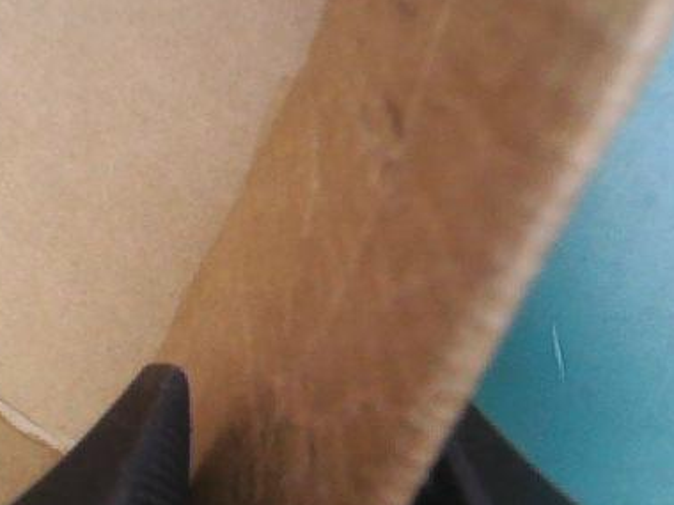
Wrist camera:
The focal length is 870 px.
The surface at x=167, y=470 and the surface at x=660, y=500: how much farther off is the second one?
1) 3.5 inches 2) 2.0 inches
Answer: 1) 3.5 inches
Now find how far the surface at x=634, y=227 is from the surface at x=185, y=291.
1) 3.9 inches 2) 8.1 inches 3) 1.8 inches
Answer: 1) 3.9 inches
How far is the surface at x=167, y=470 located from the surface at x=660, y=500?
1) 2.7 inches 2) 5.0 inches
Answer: 2) 5.0 inches
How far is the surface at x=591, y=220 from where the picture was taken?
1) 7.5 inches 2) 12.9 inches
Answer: 1) 7.5 inches
